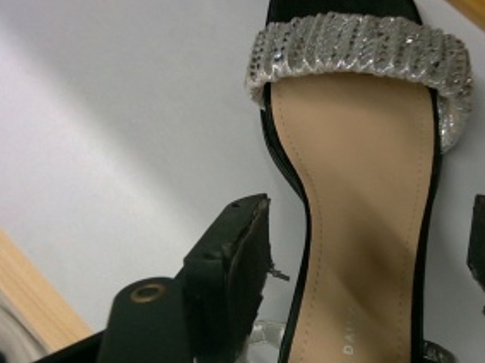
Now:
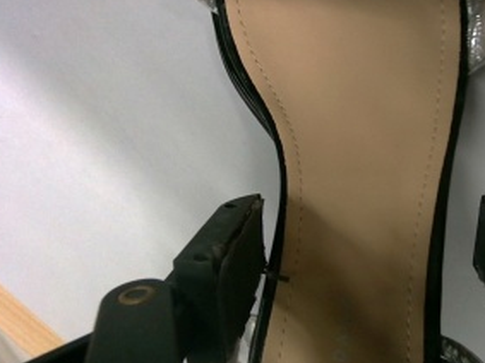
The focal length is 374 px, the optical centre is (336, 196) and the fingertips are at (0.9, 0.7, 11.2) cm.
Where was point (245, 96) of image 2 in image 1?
[282, 167]
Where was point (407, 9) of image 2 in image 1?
[396, 110]
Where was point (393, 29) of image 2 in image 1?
[387, 123]
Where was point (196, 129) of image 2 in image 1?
[241, 191]
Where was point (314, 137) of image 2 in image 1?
[329, 185]
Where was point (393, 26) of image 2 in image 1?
[387, 121]
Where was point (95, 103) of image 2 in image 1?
[168, 170]
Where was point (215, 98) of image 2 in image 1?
[257, 168]
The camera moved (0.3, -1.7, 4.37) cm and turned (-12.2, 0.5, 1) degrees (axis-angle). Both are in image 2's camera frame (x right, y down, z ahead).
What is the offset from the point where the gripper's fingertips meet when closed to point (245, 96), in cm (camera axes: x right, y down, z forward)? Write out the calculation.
Same point in image 1: (282, 167)
Lens distortion: small
With the camera's turn undone = (282, 167) rotated by (12.2, -0.5, -1) degrees = (275, 85)
Parallax in x = 275 − 245 = 30 px
Pixels from centre = 275 − 336 = -61 px
Depth = (focal length × move right − pixels from centre × move ahead) / parallax = (374 × 0.3 − (-61) × 4.37) / 30 = (112.2 − (-266.57)) / 30 = 378.77 / 30 = 12.6 cm
Right of the camera = (x − centre x) × depth / focal length = (245 − 336) × 12.6 / 374 = -3.1 cm
Down from the camera = (y − centre y) × depth / focal length = (96 − 196) × 12.6 / 374 = -3.4 cm
Offset = (right, down, depth) − fingertips = (-3.1, -3.4, 12.6) − (0.9, 0.7, 11.2) = (-4.0, -4.1, 1.4) cm
Between the fingers? no
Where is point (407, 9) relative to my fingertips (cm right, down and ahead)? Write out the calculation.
Same point in image 1: (396, 110)
Lens distortion: small
With the camera's turn undone = (396, 110) rotated by (12.2, -0.5, -1) degrees = (395, 19)
Parallax in x = 395 − 407 = -12 px
Pixels from centre = 395 − 336 = 59 px
Depth = (focal length × move right − pixels from centre × move ahead) / parallax = (374 × 0.3 − 59 × 4.37) / (-12) = (112.2 − 257.83) / (-12) = -145.63 / (-12) = 12.1 cm
Right of the camera = (x − centre x) × depth / focal length = (407 − 336) × 12.1 / 374 = 2.3 cm
Down from the camera = (y − centre y) × depth / focal length = (9 − 196) × 12.1 / 374 = -6.0 cm
Offset = (right, down, depth) − fingertips = (2.3, -6.0, 12.1) − (0.9, 0.7, 11.2) = (1.4, -6.7, 0.9) cm
Between the fingers? no
